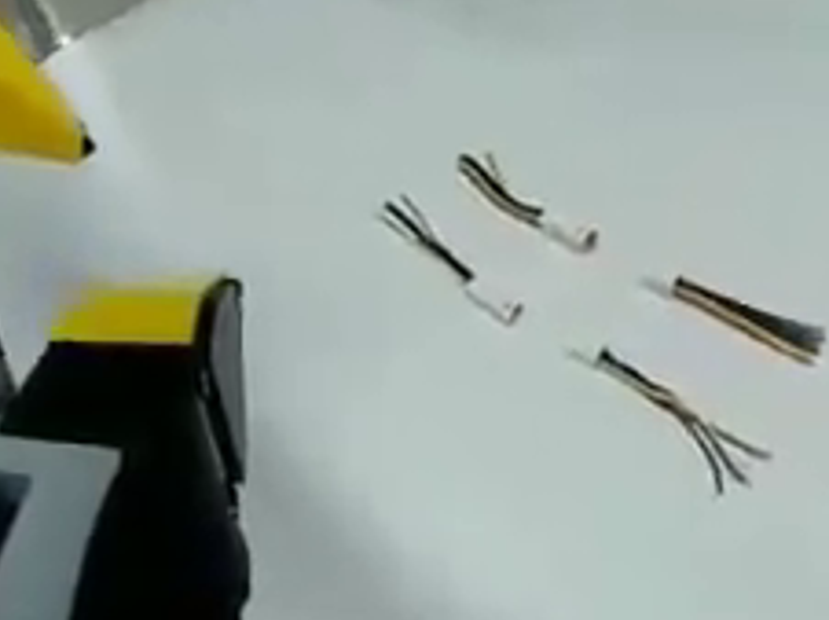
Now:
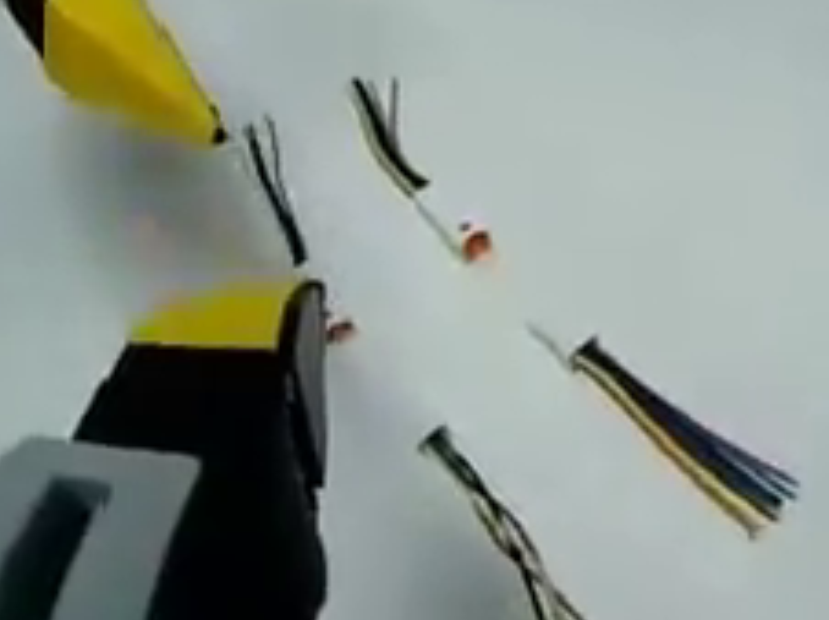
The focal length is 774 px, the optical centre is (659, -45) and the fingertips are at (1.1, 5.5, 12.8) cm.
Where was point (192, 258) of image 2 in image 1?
[382, 300]
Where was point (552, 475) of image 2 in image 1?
[681, 360]
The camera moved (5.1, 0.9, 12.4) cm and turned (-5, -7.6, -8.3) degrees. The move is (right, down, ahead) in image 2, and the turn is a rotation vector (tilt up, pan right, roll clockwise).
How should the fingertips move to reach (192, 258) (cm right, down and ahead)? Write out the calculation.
In image 1: (382, 300)
Lens distortion: too large to triangulate
Depth ≈ 20.1 cm
Right of the camera ≈ -15.0 cm
Down from the camera ≈ 9.7 cm
Offset = (right, down, depth) − fingertips = (-15.0, 9.7, 20.1) − (1.1, 5.5, 12.8) = (-16.1, 4.2, 7.3) cm
Would closing now pinch that exact spot? no
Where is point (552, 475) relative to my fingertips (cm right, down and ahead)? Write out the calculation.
In image 1: (681, 360)
Lens distortion: too large to triangulate
Depth ≈ 15.5 cm
Right of the camera ≈ -2.6 cm
Down from the camera ≈ 12.6 cm
Offset = (right, down, depth) − fingertips = (-2.6, 12.6, 15.5) − (1.1, 5.5, 12.8) = (-3.7, 7.1, 2.7) cm
Would closing now pinch that exact spot? no
